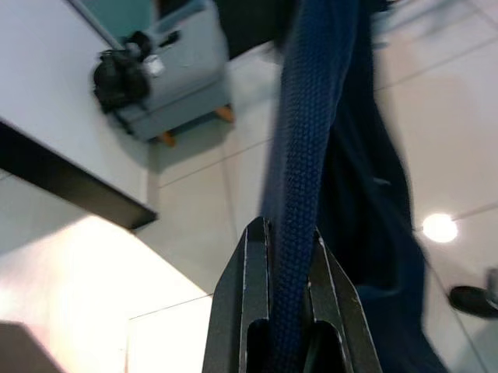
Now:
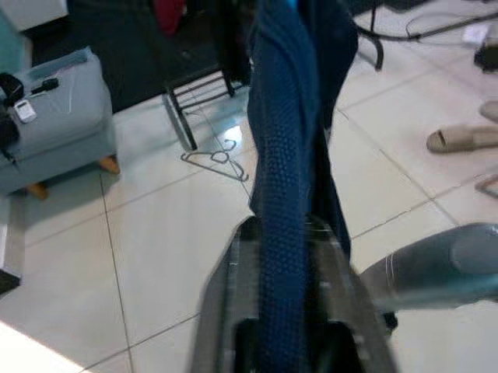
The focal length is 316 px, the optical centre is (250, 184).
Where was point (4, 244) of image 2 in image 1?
[144, 184]
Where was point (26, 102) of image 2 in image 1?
[157, 57]
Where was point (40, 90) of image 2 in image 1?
[167, 44]
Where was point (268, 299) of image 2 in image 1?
on the gripper
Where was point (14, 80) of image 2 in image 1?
[145, 36]
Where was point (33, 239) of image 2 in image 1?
[165, 181]
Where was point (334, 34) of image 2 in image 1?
moved
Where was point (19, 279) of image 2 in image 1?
[156, 214]
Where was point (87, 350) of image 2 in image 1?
[208, 279]
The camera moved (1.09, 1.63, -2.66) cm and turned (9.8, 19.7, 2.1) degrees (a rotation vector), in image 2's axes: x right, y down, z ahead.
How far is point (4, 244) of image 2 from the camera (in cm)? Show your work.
Same point in image 1: (144, 184)
Lens distortion: small
Without the rotation = (144, 184) rotated by (-9.8, -19.7, -2.1) degrees = (-2, 252)
Parallax in y = 252 − 244 = 8 px, too small to triangulate
Estimated depth ≈ 105.7 cm
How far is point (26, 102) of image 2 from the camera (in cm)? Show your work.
Same point in image 1: (157, 57)
Lens distortion: small
Without the rotation = (157, 57) rotated by (-9.8, -19.7, -2.1) degrees = (25, 106)
Parallax in y = 106 − 102 = 4 px, too small to triangulate
Estimated depth ≈ 109.1 cm
